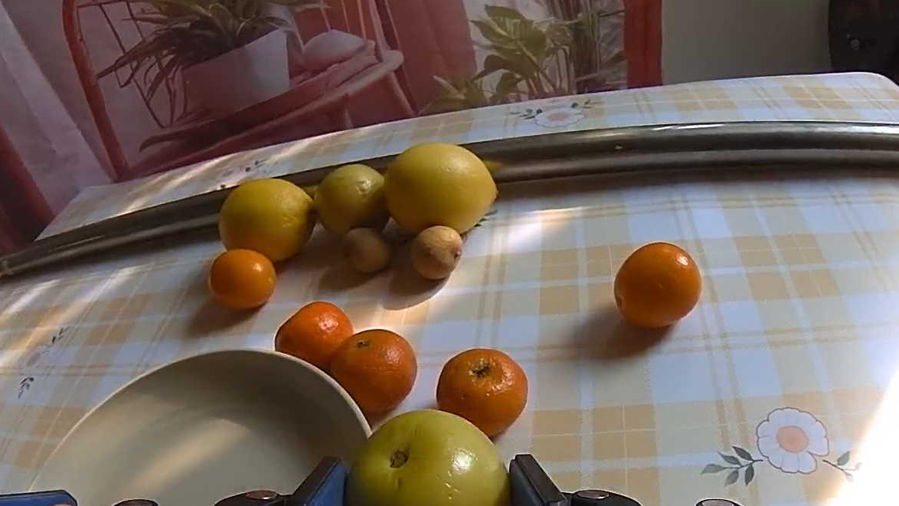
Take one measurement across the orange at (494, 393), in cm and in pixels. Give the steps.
Real size ≈ 3.5 cm
Opposite edges: (445, 366), (522, 409)
Apparent size = sqrt((522 - 445)^2 + (409 - 366)^2) = 88 px
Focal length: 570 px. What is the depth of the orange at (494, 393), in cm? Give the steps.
Distance from the camera = focal length * real size / apparent size = 570 * 3.5 / 88 = 22.7 cm
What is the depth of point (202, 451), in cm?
25.6
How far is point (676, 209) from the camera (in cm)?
29.6
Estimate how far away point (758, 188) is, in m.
0.291
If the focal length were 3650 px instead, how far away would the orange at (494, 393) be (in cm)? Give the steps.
Distance from the camera = focal length * real size / apparent size = 3650 * 3.5 / 88 = 145.2 cm
